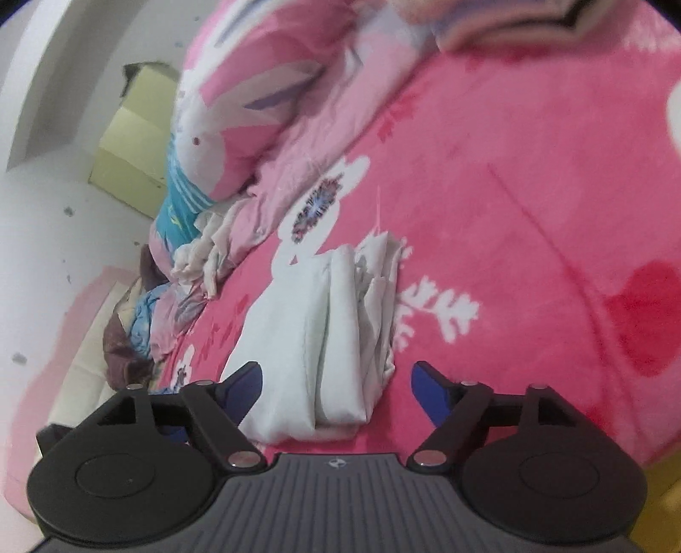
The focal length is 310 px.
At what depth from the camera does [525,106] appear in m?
0.198

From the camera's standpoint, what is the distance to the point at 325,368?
0.191m

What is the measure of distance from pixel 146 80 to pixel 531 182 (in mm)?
2452

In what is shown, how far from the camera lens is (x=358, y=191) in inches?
15.23

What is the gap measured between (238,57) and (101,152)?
2059mm

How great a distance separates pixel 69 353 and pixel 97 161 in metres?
1.562

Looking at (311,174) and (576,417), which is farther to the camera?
(311,174)

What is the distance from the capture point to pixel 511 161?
188 mm

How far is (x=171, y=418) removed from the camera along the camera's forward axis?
76mm

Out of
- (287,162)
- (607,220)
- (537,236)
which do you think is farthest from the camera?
(287,162)

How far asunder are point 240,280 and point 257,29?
54.0 cm

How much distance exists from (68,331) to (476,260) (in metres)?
1.712

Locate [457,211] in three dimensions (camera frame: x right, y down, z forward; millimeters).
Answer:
(86, -58, 214)

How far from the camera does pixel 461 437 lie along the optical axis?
0.211 feet

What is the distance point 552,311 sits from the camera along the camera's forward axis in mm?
126

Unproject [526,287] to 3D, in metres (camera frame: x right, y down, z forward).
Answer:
(0.097, -0.002, 0.144)

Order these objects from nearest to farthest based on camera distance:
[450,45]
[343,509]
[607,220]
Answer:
[343,509], [607,220], [450,45]

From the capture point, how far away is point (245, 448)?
6.1 centimetres

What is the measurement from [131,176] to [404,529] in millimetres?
2553

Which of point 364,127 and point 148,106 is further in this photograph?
point 148,106

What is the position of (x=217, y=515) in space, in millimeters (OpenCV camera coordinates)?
(-20, 38, 41)

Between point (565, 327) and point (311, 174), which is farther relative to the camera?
point (311, 174)

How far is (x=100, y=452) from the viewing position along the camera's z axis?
4.7 centimetres
